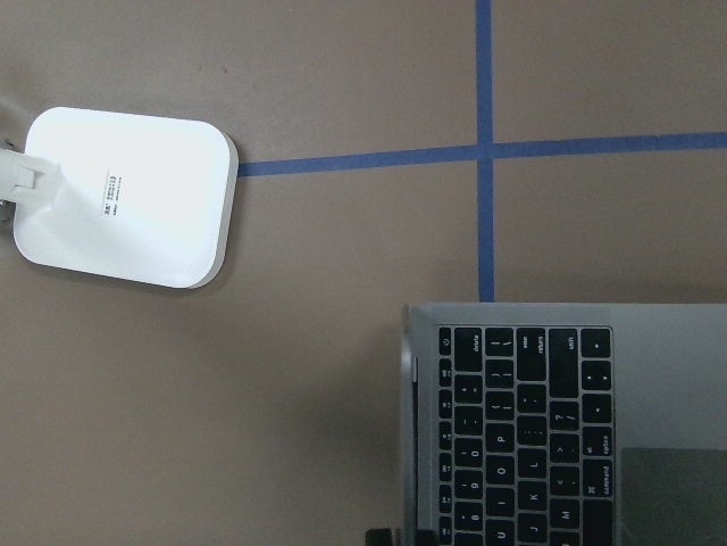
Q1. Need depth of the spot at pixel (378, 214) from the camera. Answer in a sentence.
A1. Its depth is about 0.360 m.

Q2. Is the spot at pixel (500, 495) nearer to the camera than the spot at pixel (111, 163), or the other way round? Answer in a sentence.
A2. The spot at pixel (500, 495) sits closer.

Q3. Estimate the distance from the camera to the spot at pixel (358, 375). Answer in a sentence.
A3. Its depth is about 0.359 m.

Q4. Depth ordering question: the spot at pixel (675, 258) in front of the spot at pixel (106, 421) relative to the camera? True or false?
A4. true

